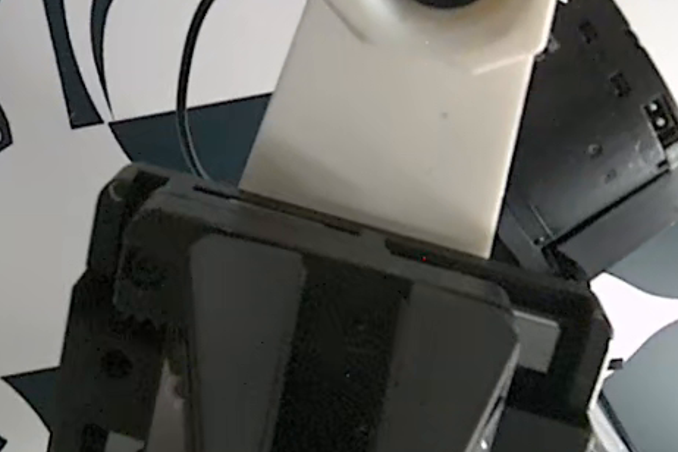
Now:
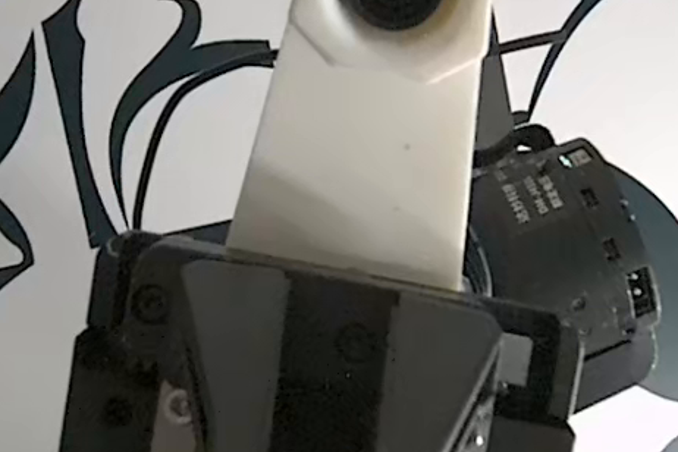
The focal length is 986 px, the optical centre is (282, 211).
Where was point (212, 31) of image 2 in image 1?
out of view
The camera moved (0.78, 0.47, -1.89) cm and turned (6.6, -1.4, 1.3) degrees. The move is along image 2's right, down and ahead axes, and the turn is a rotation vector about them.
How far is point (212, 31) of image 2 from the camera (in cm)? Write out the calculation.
Same point in image 1: out of view, so can't triangulate
Estimated depth ≈ 74.3 cm
